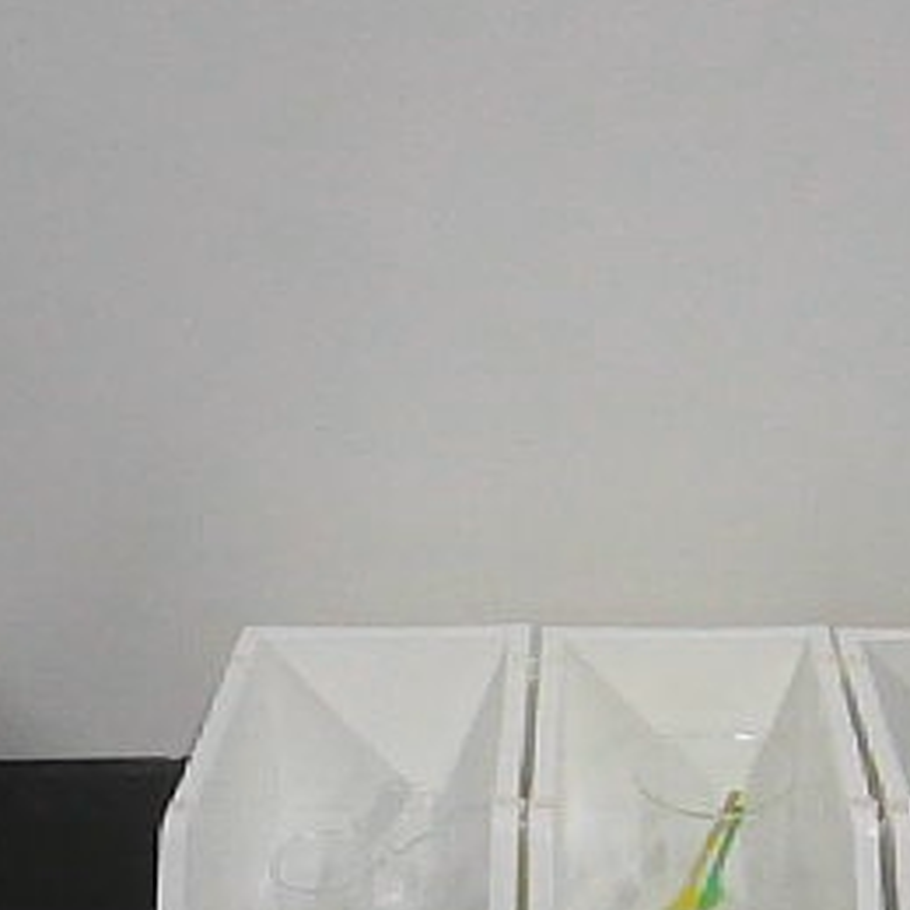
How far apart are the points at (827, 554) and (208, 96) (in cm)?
40.7
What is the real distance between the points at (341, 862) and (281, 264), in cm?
31.2
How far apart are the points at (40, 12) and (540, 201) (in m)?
0.260
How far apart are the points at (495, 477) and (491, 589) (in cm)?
6.8
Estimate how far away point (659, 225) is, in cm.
89.5
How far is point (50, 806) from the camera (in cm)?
97.2
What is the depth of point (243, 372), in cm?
91.4
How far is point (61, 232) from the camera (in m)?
0.892
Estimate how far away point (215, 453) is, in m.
0.933
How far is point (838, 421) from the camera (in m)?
0.938
